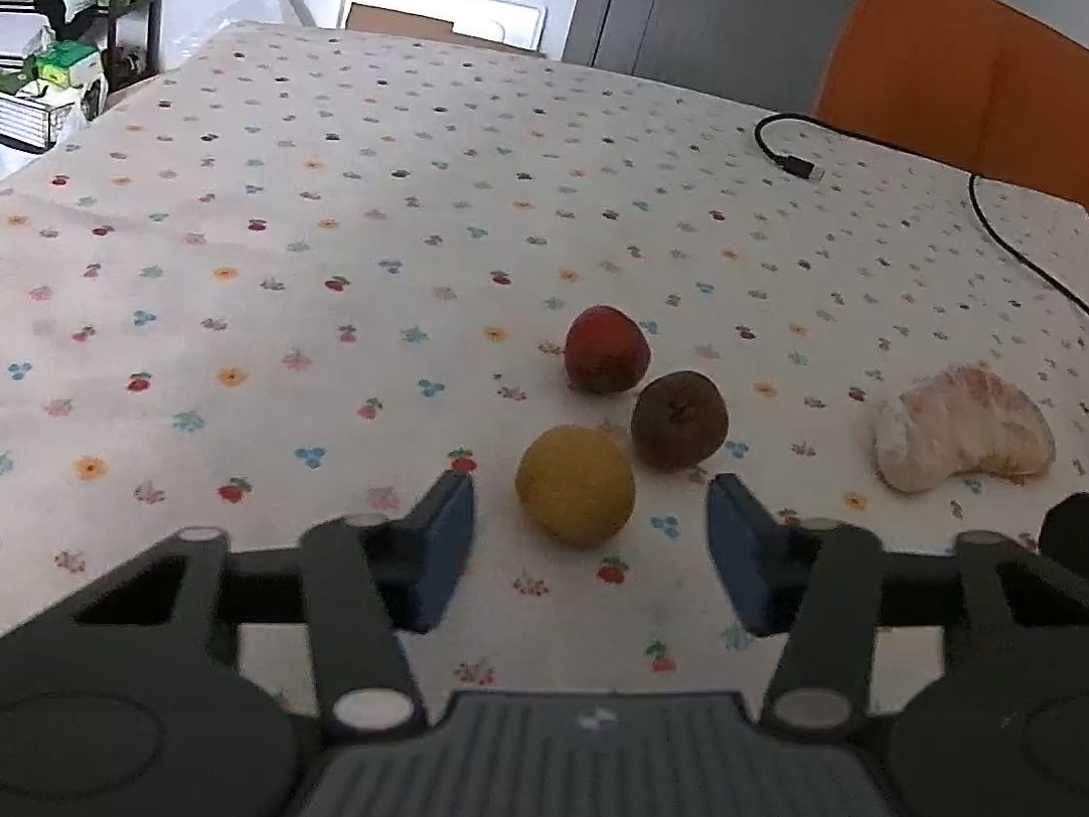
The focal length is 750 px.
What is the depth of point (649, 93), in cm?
48.6
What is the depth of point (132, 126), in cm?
27.8
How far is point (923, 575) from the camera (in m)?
0.089
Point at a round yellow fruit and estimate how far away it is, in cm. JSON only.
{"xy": [574, 484], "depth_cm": 16.1}
